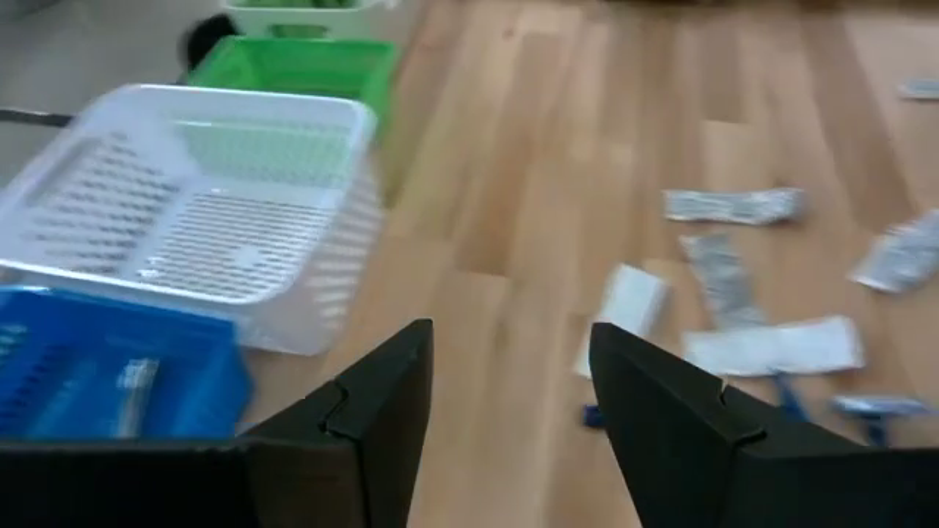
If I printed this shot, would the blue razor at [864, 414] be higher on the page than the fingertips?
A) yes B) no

B

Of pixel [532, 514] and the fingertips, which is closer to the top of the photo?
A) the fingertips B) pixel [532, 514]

A

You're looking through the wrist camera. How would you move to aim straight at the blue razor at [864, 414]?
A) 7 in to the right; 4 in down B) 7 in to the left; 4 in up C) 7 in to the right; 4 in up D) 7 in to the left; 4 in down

A

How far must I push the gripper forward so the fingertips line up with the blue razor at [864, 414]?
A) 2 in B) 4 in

B

